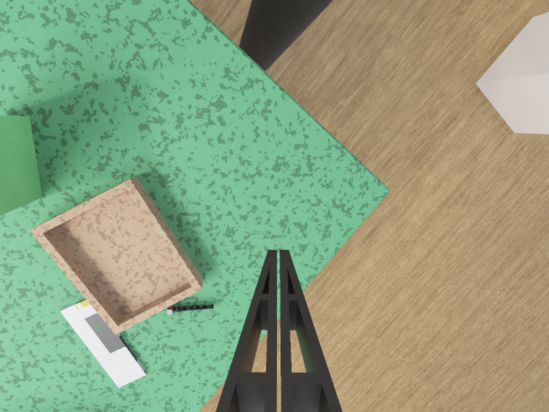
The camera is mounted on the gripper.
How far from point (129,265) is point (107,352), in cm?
9

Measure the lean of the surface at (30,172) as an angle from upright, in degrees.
0

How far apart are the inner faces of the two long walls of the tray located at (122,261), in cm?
7

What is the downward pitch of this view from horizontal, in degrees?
72

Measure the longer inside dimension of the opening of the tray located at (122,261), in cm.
9

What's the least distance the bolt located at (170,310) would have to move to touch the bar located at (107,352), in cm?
5

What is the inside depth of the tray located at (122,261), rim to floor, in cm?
1

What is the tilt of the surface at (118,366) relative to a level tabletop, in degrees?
0

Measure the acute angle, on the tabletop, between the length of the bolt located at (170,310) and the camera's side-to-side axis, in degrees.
2

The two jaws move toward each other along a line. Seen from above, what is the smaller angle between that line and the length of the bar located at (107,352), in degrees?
68

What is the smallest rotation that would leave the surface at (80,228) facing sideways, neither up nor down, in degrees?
90

